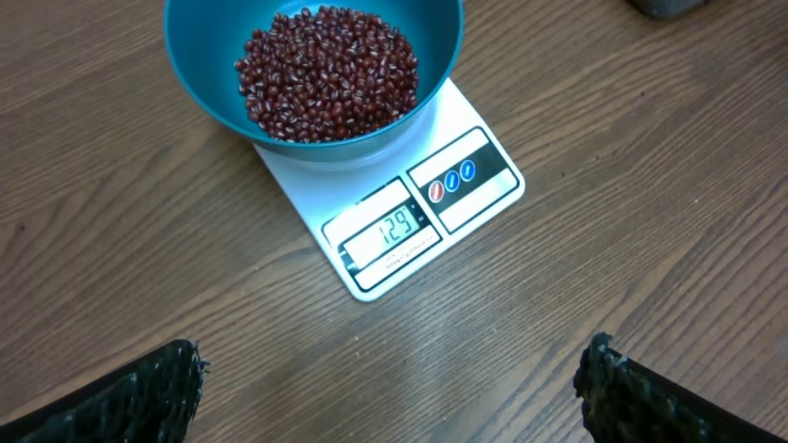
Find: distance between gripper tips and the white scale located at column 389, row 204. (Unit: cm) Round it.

19 centimetres

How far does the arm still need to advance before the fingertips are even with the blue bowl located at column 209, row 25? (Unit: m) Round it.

0.21 metres

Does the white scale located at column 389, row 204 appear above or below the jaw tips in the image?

Above

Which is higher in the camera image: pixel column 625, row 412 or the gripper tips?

The gripper tips

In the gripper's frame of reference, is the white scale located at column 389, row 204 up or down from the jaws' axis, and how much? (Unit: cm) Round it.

Down 4 centimetres

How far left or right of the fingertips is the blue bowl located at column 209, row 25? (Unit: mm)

Left 116 millimetres

